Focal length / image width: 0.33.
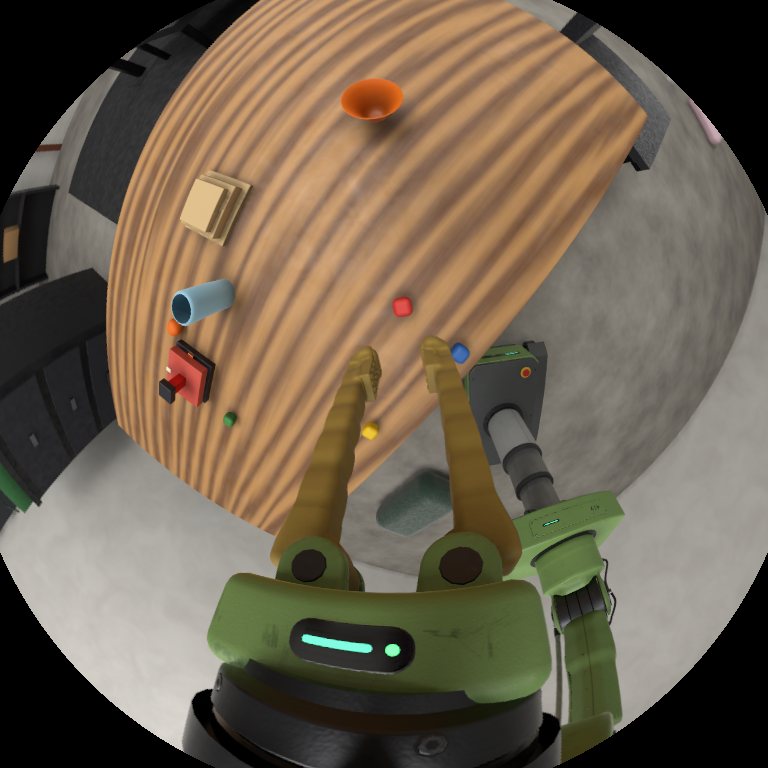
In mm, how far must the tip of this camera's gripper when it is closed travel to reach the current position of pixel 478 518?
130

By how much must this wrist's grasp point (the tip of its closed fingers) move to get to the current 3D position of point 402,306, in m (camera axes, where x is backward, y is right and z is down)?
(-0.150, 0.013, -0.085)

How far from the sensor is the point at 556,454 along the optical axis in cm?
145.2

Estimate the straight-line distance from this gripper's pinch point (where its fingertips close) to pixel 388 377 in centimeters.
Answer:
23.1

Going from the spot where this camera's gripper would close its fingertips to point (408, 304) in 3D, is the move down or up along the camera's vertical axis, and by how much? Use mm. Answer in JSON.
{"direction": "up", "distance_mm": 88}

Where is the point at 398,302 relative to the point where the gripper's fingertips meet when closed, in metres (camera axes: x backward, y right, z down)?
(-0.148, 0.008, -0.090)

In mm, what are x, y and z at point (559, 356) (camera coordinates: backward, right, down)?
(-1124, 941, -147)

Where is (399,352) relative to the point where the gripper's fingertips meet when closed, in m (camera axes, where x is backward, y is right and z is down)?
(-0.209, 0.012, -0.031)

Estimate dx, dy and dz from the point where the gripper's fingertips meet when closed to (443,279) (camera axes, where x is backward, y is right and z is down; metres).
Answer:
(-0.151, 0.071, -0.128)

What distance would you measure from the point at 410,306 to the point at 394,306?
21 mm

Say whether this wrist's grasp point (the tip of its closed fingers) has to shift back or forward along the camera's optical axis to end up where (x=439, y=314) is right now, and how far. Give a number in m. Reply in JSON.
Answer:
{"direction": "forward", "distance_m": 0.176}

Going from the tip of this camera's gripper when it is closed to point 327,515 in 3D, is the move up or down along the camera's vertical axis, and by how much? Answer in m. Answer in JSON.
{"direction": "down", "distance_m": 0.055}

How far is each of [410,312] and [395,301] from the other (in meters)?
0.025

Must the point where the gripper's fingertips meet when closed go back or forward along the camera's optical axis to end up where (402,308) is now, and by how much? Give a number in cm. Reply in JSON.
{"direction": "forward", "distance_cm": 15.1}

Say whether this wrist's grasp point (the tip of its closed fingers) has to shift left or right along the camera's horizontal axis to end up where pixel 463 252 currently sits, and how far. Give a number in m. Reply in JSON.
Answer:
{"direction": "right", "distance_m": 0.097}

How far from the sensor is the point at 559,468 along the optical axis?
1.520m

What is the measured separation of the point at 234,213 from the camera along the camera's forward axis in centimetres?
27.5

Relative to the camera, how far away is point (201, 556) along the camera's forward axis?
1.490 meters

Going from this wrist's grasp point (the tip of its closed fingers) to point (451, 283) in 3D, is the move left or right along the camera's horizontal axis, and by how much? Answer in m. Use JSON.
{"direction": "right", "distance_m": 0.083}

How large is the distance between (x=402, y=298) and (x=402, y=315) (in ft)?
0.076
